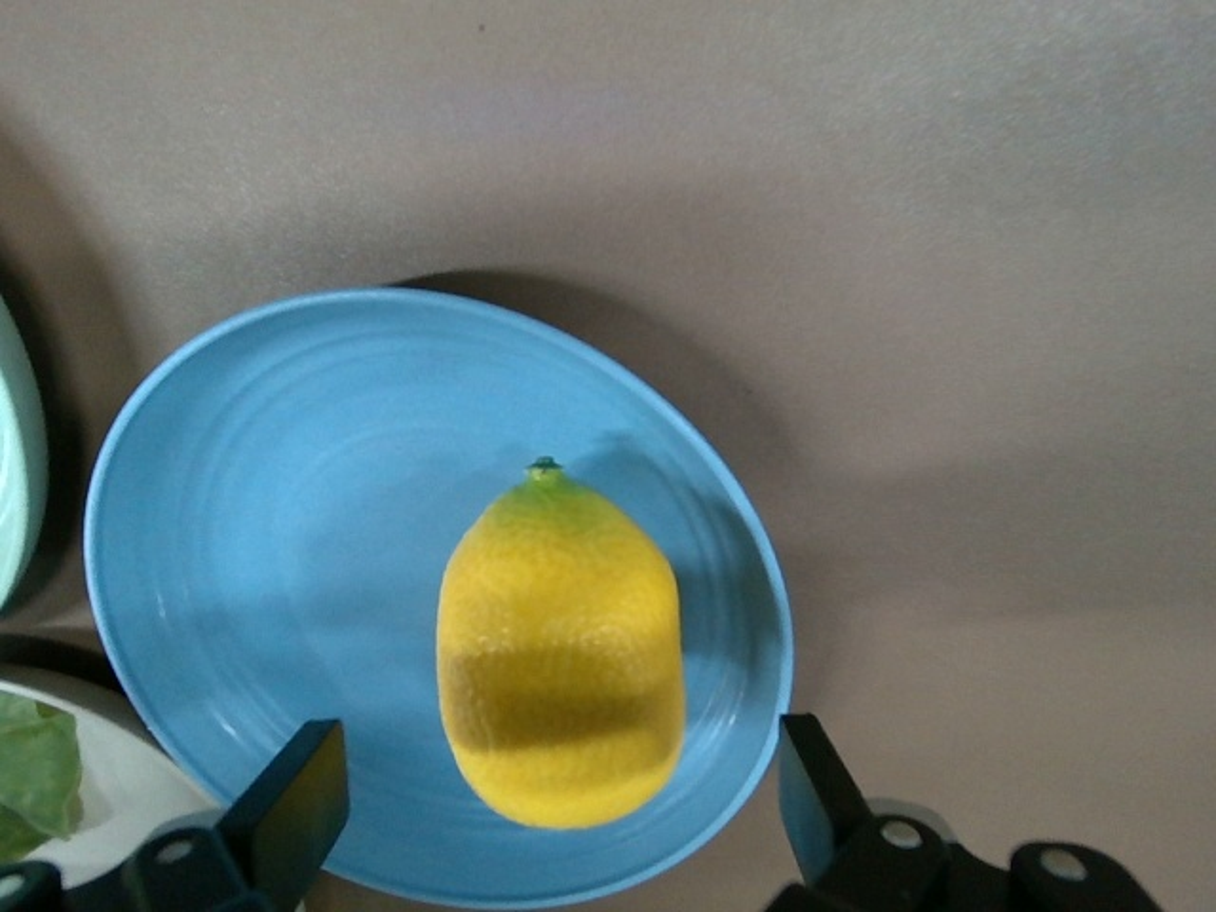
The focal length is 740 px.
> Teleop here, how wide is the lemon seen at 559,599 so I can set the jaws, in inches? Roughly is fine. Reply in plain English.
Side to side, the width of the lemon seen at 559,599 is about 2 in.
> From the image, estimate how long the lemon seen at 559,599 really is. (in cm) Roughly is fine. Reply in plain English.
Lengthwise, the lemon seen at 559,599 comes in at around 9 cm.
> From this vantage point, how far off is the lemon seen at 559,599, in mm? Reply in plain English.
The z-distance from the camera to the lemon seen at 559,599 is 162 mm.
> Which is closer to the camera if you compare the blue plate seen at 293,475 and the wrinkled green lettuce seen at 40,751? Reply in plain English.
Depth-wise, of the blue plate seen at 293,475 and the wrinkled green lettuce seen at 40,751, the nearer is the blue plate.
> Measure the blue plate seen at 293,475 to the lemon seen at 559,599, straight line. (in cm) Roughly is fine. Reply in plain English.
A string stretched from the blue plate seen at 293,475 to the lemon seen at 559,599 would measure 10 cm.
